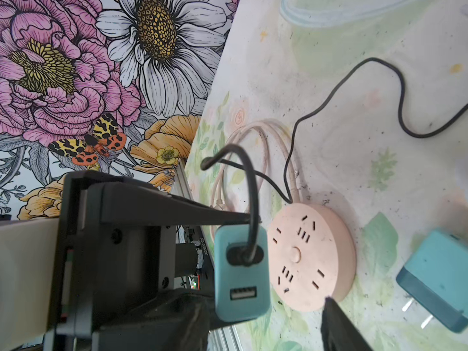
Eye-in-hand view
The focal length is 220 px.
What is the forward (approach-axis) distance from the jaw tips to the round pink power strip at pixel <309, 256>?
a. 9.7 centimeters
b. 6.5 centimeters
a
What is the forward (approach-axis) distance from the jaw tips to the teal plug at pixel <240, 273>? Measure in centimetres.
1.2 centimeters
Tell me whether the teal plug at pixel <240, 273> is above or below the gripper axis in the wrist view, and how far. Measure in centimetres.
0.6 centimeters up
